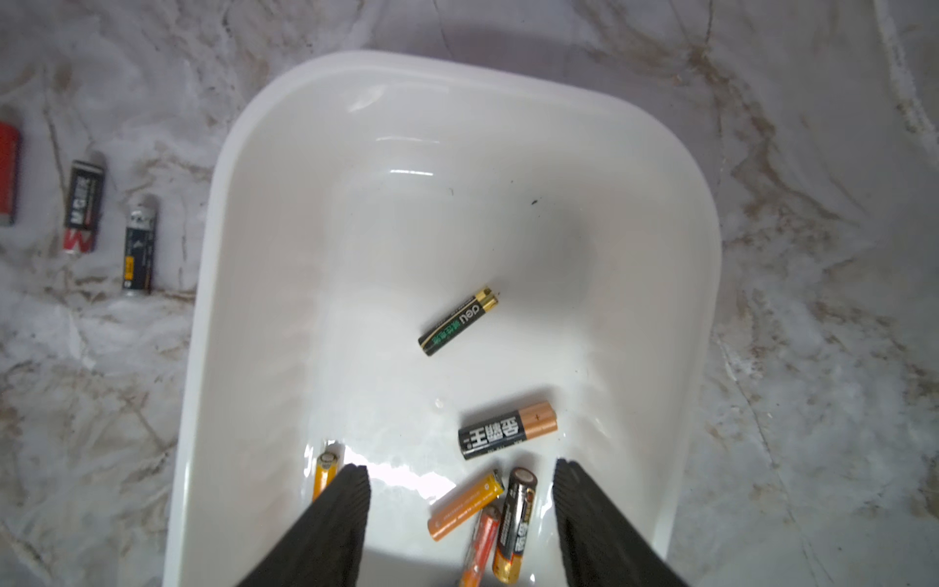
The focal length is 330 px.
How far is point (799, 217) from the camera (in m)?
0.17
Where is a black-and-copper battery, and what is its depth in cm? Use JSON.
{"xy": [507, 430], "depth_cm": 16.4}
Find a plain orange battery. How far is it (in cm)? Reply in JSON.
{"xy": [465, 505], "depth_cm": 16.8}
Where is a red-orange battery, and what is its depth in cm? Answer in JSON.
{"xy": [480, 547], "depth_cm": 16.8}
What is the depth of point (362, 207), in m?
0.17
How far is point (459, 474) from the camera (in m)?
0.17
